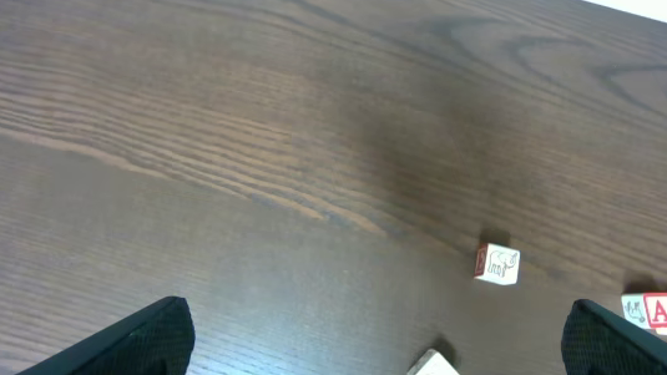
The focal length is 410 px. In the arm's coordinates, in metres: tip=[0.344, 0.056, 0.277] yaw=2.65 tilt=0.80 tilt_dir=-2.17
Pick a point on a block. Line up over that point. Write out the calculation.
Block: at (498, 258)
Where the gripper would land: (338, 318)
Offset right in the picture ≈ 0.140 m
Offset up in the picture ≈ 0.051 m
Picture right, in the arm's axes = (cos(yaw), sin(yaw)) = (cos(2.65), sin(2.65)) = (-0.882, 0.472)
Picture up, in the arm's axes = (-sin(yaw), cos(yaw)) = (-0.472, -0.882)
Move = offset right × picture right + offset up × picture up = 0.140 × (-0.882, 0.472) + 0.051 × (-0.472, -0.882) = (-0.148, 0.021) m
Goal = tip + move = (0.344, 0.056) + (-0.148, 0.021) = (0.196, 0.077) m
Length of the move = √((-0.148)² + 0.021²) = 0.149 m
Already lined up (within 0.02 m)? 0.149 ≥ 0.02, so no
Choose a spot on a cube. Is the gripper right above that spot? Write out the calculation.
Cube: at (633, 302)
Where the gripper would land: (338, 318)
Offset right in the picture ≈ 0.273 m
Offset up in the picture ≈ 0.014 m
Picture right, in the arm's axes = (cos(yaw), sin(yaw)) = (cos(2.65), sin(2.65)) = (-0.882, 0.472)
Picture up, in the arm's axes = (-sin(yaw), cos(yaw)) = (-0.472, -0.882)
Move = offset right × picture right + offset up × picture up = 0.273 × (-0.882, 0.472) + 0.014 × (-0.472, -0.882) = (-0.247, 0.117) m
Goal = tip + move = (0.344, 0.056) + (-0.247, 0.117) = (0.097, 0.173) m
Length of the move = √((-0.247)² + 0.117²) = 0.273 m
Lined up (within 0.02 m)? 0.273 ≥ 0.02, so no
